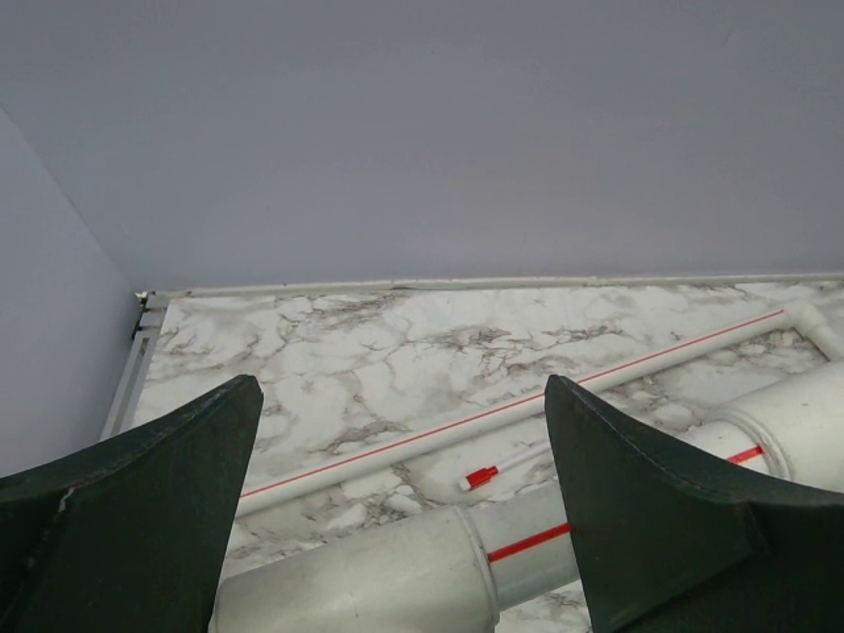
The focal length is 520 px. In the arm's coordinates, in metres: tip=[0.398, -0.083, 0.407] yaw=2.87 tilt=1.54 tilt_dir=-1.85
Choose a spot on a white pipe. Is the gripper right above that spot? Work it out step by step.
White pipe: pixel (300, 482)
Going straight down, the gripper lands at: (405, 613)
Offset right in the picture ≈ -0.108 m
Offset up in the picture ≈ 0.116 m
Picture right, in the arm's axes = (cos(yaw), sin(yaw)) = (cos(2.87), sin(2.87)) = (-0.963, 0.268)
Picture up, in the arm's axes = (-sin(yaw), cos(yaw)) = (-0.268, -0.963)
Move = offset right · picture right + offset up · picture up = -0.108 · (-0.963, 0.268) + 0.116 · (-0.268, -0.963) = (0.073, -0.141) m
Target = tip + move = (0.398, -0.083) + (0.073, -0.141) = (0.471, -0.224) m
Length of the move = √(0.073² + (-0.141)²) = 0.159 m
Lined up (within 0.02 m)? 0.159 ≥ 0.02, so no
